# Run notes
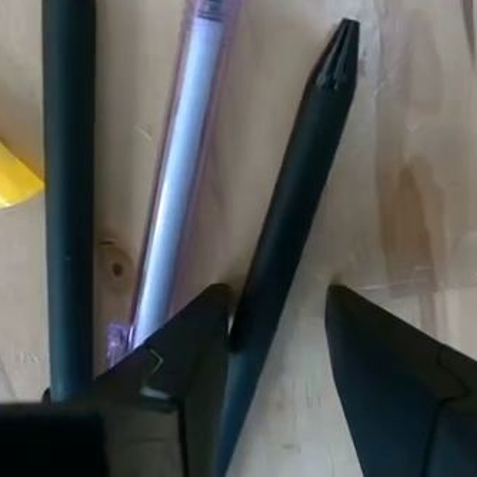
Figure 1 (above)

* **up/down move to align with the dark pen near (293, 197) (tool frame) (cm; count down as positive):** -2.8
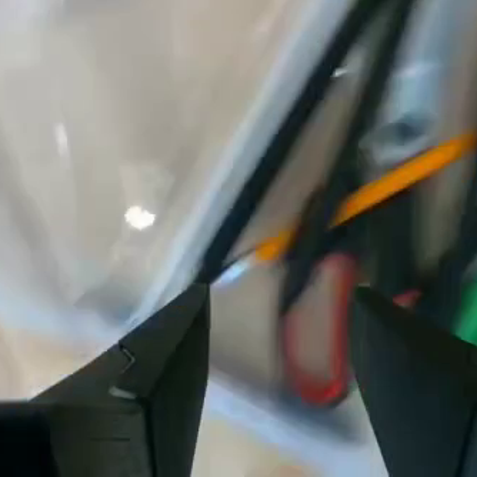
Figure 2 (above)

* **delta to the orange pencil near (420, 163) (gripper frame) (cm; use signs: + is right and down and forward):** +5.8, -1.8, +7.2
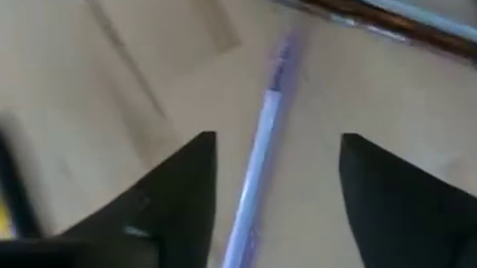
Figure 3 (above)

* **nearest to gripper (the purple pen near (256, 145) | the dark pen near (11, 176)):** purple pen
